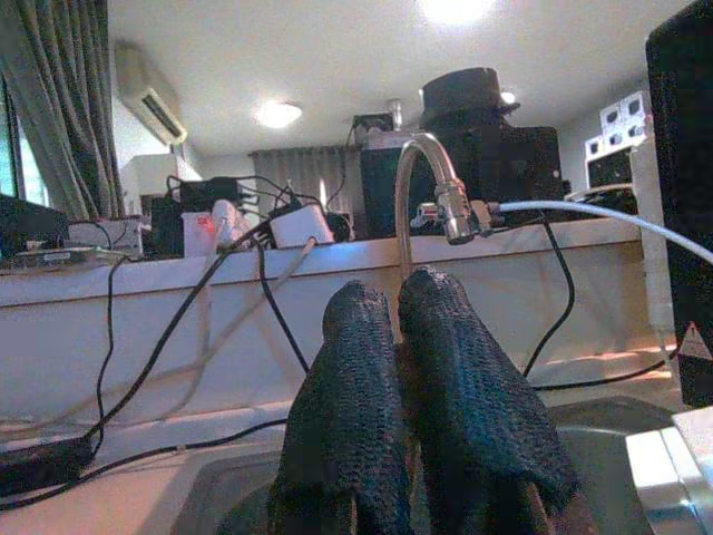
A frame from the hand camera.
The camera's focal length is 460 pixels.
[INFO] sensor-to-pixel x=215, y=394 distance: 54cm
[INFO] pixel x=451, y=127 / pixel x=215, y=394 distance: 49cm
[INFO] pixel x=474, y=99 range from camera: 65cm
[INFO] pixel x=217, y=320/pixel x=451, y=127 closer to camera: Pixel x=217, y=320
[INFO] est. distance pixel x=474, y=99 to pixel x=244, y=260: 41cm
[INFO] pixel x=244, y=260 camera range: 53cm
[INFO] pixel x=109, y=376 depth from viewpoint: 52cm
[INFO] depth of pixel x=85, y=298: 51cm
